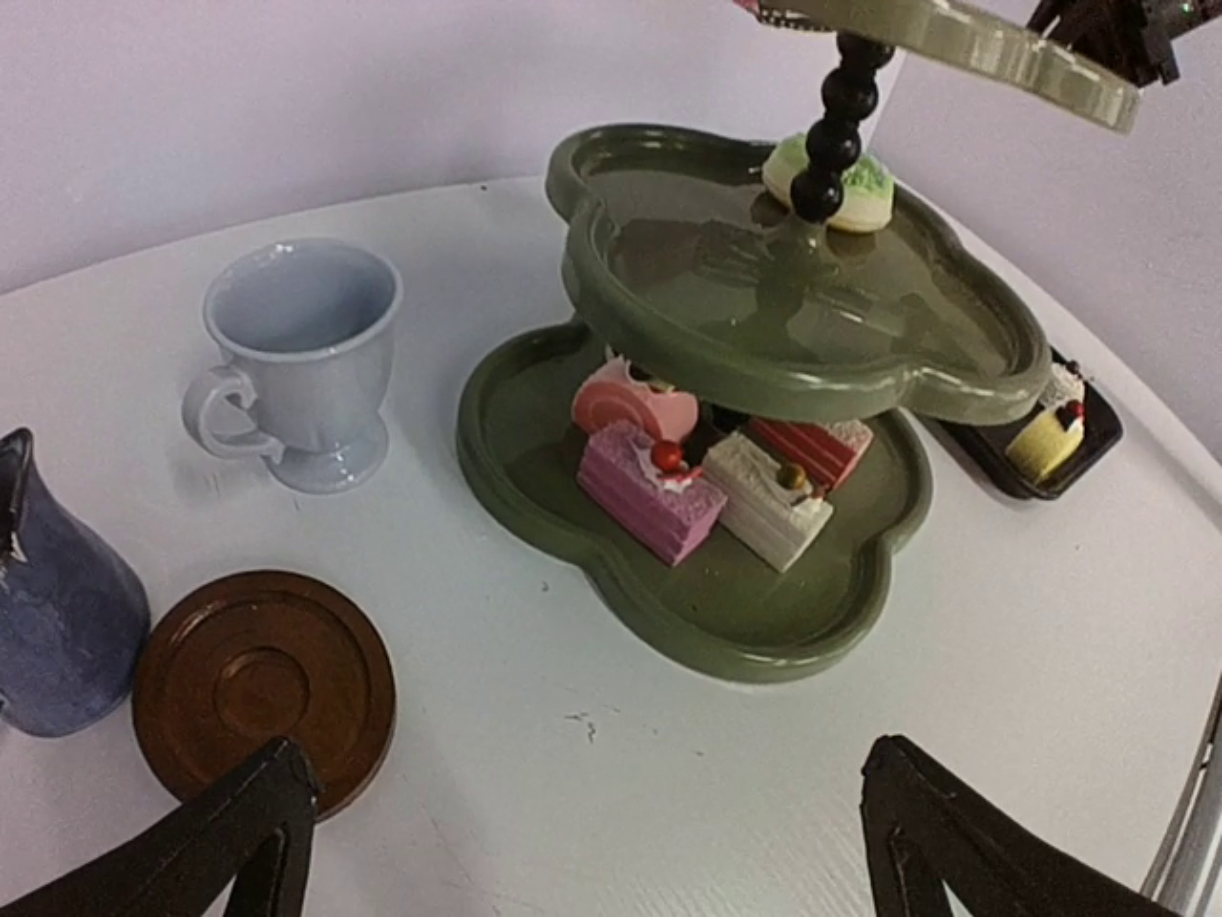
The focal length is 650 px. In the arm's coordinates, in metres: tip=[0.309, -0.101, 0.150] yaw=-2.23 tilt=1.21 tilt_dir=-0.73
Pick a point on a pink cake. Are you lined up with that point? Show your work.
Pink cake: pixel (669, 516)
Where the gripper would land if it went straight down: (517, 875)
Offset right in the image: about 0.056 m
Offset up in the image: about 0.151 m
Image right, in the arm's axes = (cos(yaw), sin(yaw)) = (cos(-2.23), sin(-2.23)) = (-0.612, -0.790)
Image up, in the arm's axes = (-sin(yaw), cos(yaw)) = (0.790, -0.612)
Move = offset right * image right + offset up * image up = 0.056 * (-0.612, -0.790) + 0.151 * (0.790, -0.612) = (0.085, -0.137) m
New position = tip + move = (0.309, -0.101) + (0.085, -0.137) = (0.394, -0.238) m
Length of the move = sqrt(0.085^2 + (-0.137)^2) = 0.161 m
Lined up (within 0.02 m)? 0.161 >= 0.02, so no
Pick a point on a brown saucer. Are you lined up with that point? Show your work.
Brown saucer: pixel (264, 654)
Where the gripper would land if it went straight down: (517, 875)
Offset right in the image: about -0.108 m
Offset up in the image: about 0.073 m
Image right, in the arm's axes = (cos(yaw), sin(yaw)) = (cos(-2.23), sin(-2.23)) = (-0.612, -0.790)
Image up, in the arm's axes = (-sin(yaw), cos(yaw)) = (0.790, -0.612)
Move = offset right * image right + offset up * image up = -0.108 * (-0.612, -0.790) + 0.073 * (0.790, -0.612) = (0.124, 0.041) m
New position = tip + move = (0.309, -0.101) + (0.124, 0.041) = (0.433, -0.060) m
Length of the move = sqrt(0.124^2 + 0.041^2) = 0.131 m
Lined up (within 0.02 m)? 0.131 >= 0.02, so no
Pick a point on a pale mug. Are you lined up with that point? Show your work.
Pale mug: pixel (298, 316)
Where the gripper would land if it went straight down: (517, 875)
Offset right in the image: about -0.126 m
Offset up in the image: about 0.212 m
Image right, in the arm's axes = (cos(yaw), sin(yaw)) = (cos(-2.23), sin(-2.23)) = (-0.612, -0.790)
Image up, in the arm's axes = (-sin(yaw), cos(yaw)) = (0.790, -0.612)
Move = offset right * image right + offset up * image up = -0.126 * (-0.612, -0.790) + 0.212 * (0.790, -0.612) = (0.245, -0.030) m
New position = tip + move = (0.309, -0.101) + (0.245, -0.030) = (0.554, -0.131) m
Length of the move = sqrt(0.245^2 + (-0.030)^2) = 0.247 m
Lined up (within 0.02 m)? 0.247 >= 0.02, so no
